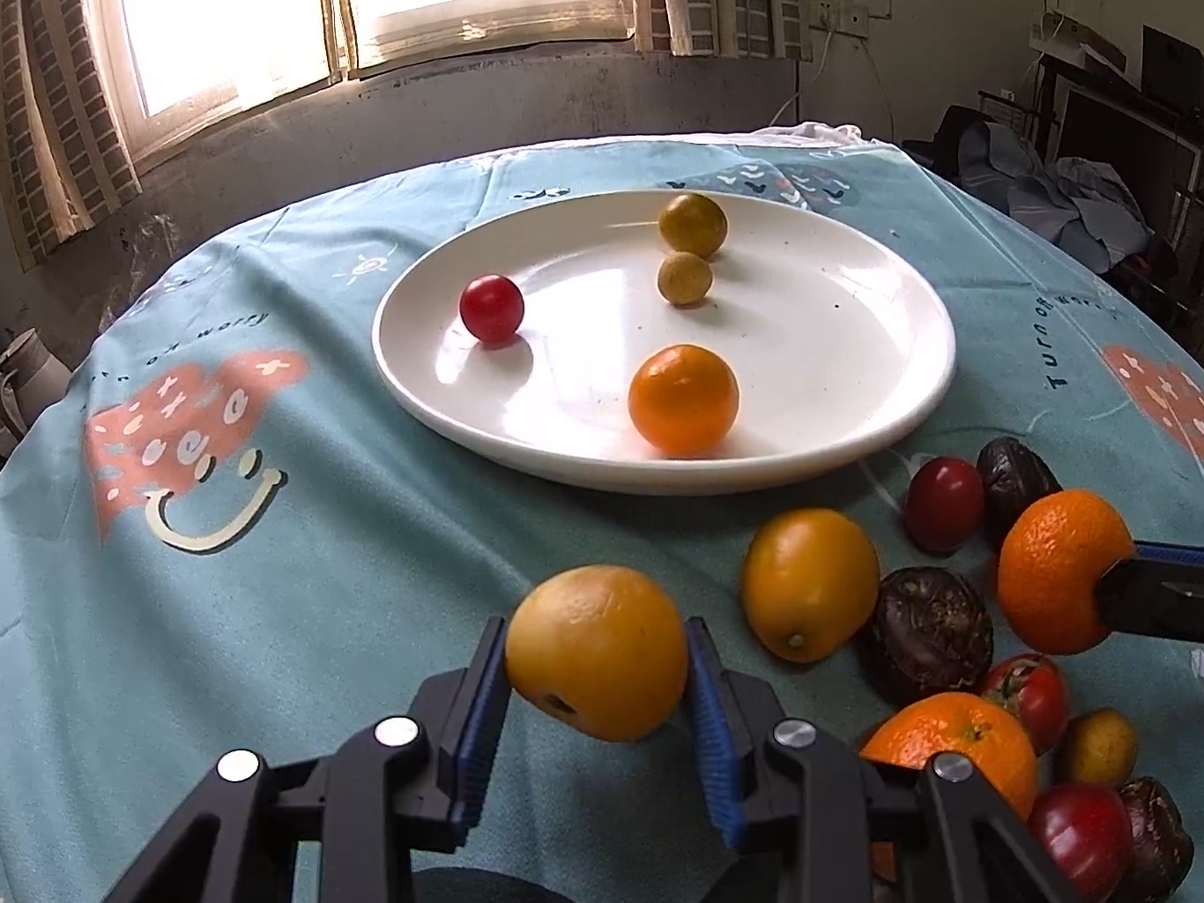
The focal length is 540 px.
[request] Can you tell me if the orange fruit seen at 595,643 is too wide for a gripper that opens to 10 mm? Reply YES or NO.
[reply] YES
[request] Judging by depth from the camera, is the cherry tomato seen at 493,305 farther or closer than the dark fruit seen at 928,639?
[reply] farther
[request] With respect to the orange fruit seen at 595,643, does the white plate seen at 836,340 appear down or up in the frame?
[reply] up
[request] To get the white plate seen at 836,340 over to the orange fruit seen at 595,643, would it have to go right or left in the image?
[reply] left
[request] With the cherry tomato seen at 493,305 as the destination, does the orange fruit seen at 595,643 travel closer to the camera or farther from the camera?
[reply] farther
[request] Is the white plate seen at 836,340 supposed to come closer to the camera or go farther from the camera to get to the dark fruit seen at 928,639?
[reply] closer
